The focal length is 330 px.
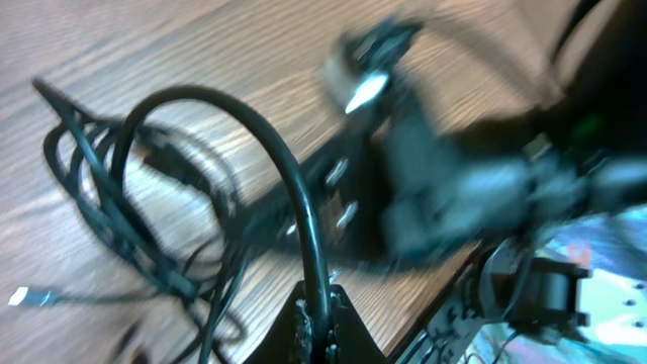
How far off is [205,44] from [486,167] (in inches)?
14.54

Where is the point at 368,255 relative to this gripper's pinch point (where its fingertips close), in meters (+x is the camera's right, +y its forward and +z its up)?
(0.018, 0.035, 0.005)

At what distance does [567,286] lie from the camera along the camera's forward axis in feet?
1.107

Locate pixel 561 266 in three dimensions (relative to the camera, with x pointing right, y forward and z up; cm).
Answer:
(25.6, 35.1, -9.1)

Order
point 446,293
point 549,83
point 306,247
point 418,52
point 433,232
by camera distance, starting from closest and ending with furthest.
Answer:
point 306,247
point 433,232
point 446,293
point 418,52
point 549,83

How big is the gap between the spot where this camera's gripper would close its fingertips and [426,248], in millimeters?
44

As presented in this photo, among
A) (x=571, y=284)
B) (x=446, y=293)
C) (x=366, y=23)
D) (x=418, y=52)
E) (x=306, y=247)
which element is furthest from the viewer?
(x=418, y=52)

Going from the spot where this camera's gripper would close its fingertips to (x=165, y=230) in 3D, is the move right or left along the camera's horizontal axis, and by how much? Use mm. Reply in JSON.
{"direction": "left", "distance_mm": 161}

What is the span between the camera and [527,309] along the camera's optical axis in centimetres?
35.4

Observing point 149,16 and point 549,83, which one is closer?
point 149,16

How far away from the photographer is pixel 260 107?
15.98 inches

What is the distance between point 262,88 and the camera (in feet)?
1.352

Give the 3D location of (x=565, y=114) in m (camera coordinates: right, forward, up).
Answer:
(0.100, 0.135, 0.028)

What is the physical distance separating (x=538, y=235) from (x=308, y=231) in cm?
11.4

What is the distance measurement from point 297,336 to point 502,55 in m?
0.765

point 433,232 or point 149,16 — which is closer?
point 433,232

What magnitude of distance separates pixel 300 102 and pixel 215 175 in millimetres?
148

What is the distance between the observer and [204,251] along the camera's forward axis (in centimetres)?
34.5

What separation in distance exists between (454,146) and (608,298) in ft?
1.011

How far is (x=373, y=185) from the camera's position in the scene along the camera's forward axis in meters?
0.139

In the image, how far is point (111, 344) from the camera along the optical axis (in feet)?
0.968

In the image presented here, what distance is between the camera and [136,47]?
355 mm

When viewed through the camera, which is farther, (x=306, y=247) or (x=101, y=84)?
(x=101, y=84)

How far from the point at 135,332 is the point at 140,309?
0.065ft

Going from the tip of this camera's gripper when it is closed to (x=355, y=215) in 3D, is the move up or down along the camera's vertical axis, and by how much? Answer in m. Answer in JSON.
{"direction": "up", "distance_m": 0.020}

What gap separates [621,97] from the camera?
4.35 inches

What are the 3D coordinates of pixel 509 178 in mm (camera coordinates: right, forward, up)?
(72, 128, 2)
